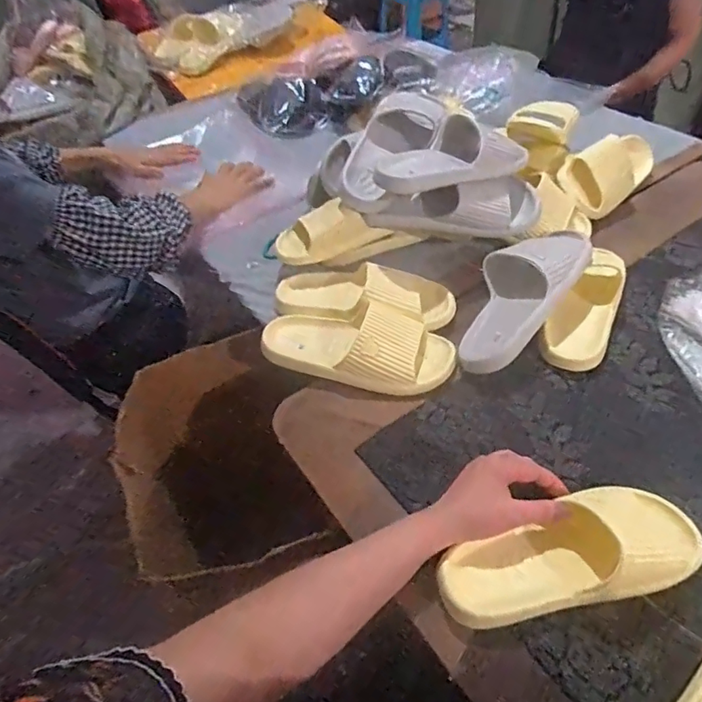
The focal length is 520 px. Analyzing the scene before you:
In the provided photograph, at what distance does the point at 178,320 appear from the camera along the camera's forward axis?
1048 millimetres

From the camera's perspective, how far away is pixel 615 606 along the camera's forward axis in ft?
1.567

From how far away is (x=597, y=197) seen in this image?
850 mm

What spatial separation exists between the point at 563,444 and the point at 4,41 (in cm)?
159.5

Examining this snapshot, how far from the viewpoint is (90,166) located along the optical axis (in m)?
1.162

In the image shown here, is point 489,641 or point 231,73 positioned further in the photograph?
point 231,73

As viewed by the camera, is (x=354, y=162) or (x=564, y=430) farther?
(x=354, y=162)

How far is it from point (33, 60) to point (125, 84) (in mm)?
459

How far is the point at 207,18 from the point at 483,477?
4.505 feet

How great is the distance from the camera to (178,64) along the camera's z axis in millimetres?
1340

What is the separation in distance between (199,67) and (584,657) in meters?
1.494

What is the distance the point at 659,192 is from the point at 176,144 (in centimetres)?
95.8

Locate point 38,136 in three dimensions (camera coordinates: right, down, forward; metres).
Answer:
(-0.627, -0.432, 1.055)

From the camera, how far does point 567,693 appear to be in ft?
1.451

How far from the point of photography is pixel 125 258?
747 mm

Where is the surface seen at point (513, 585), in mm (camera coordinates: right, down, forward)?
(149, 215, 477)

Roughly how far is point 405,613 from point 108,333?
74.0cm

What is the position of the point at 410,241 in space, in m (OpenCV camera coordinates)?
(0.095, -0.174, 0.826)

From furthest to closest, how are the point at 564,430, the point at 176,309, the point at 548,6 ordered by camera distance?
the point at 548,6 → the point at 176,309 → the point at 564,430

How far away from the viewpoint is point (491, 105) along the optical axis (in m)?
1.090

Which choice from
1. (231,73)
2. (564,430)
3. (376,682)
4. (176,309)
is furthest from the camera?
(231,73)

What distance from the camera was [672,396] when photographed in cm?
62.4

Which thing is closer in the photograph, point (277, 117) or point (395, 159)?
point (395, 159)
